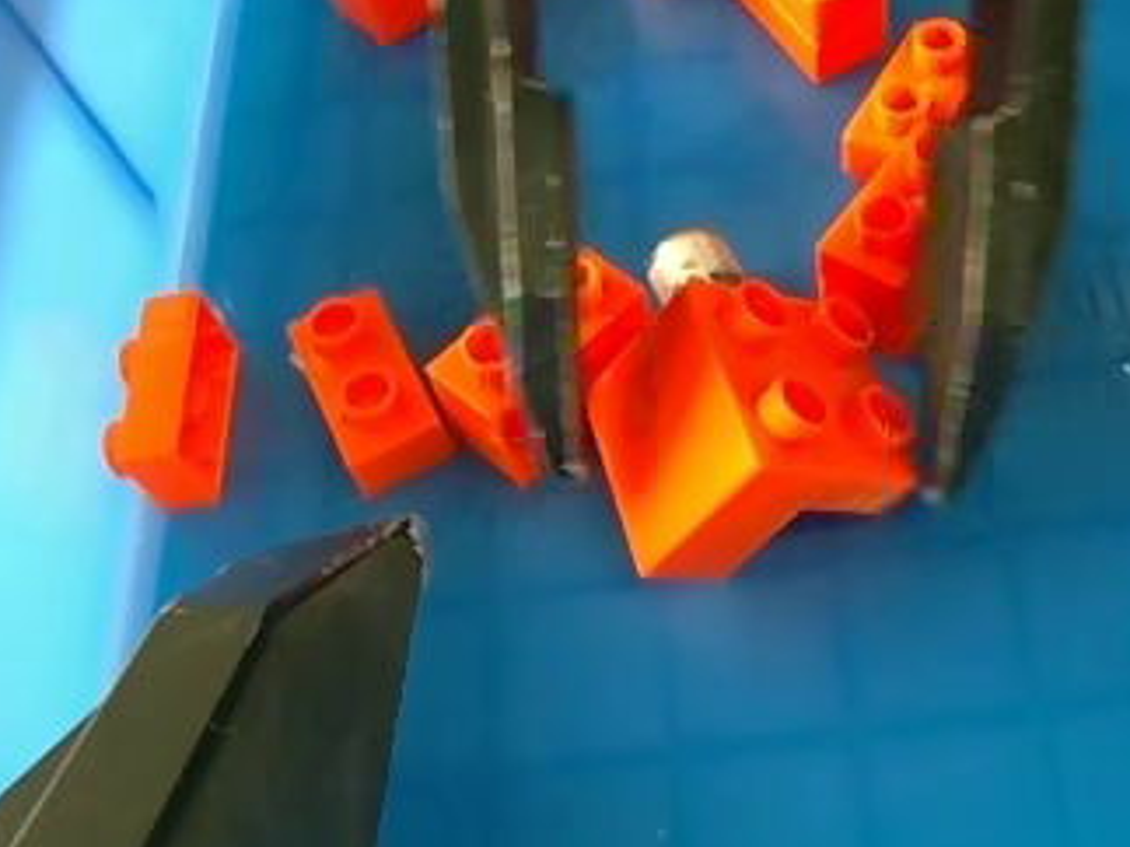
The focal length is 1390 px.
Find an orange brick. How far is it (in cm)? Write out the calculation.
Pixel: (355, 355)
Edge pixels: (323, 411), (414, 367)
Size in pixels = sqrt((414 - 323)^2 + (411 - 367)^2) = 101 px
Physical size: about 1.5 cm
Distance from the camera = focal length * physical size / size in pixels = 1390 * 1.5 / 101 = 20.6 cm
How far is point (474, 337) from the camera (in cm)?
20.8
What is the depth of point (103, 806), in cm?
6.6
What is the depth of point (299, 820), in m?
0.079
